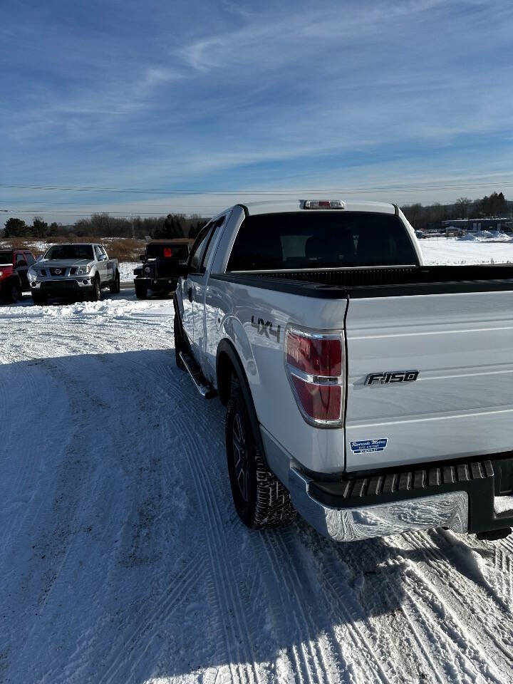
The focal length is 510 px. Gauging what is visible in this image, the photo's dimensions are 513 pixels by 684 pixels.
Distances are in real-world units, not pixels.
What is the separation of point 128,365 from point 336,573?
18.5 feet

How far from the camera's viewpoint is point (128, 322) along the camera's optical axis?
11.9 meters

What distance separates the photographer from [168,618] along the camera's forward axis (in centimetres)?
262

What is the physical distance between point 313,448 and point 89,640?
1.47 meters

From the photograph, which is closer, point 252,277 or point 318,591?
point 318,591

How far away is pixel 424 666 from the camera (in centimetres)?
228

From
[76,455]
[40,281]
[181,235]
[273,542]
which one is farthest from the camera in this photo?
[181,235]

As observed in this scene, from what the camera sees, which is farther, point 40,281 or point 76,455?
point 40,281

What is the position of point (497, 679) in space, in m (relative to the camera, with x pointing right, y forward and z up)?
(1.03, 2.19, -1.45)

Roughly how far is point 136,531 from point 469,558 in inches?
82.6

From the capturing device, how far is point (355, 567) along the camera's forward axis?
296 cm

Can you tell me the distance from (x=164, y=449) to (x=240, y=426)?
1603mm

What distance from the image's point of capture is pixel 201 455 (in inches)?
179

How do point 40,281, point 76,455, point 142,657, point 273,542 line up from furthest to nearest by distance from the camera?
point 40,281
point 76,455
point 273,542
point 142,657

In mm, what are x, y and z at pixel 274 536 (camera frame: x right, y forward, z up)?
(118, 3330, -1266)

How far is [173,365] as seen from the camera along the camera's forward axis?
308 inches

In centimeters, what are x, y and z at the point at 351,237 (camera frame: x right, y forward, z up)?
(86, 462, 94)

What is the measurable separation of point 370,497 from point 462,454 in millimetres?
513

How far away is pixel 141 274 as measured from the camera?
55.3 ft

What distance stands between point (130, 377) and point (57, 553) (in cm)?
416

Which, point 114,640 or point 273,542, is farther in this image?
point 273,542

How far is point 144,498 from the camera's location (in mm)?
3846

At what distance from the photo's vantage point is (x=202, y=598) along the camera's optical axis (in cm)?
275
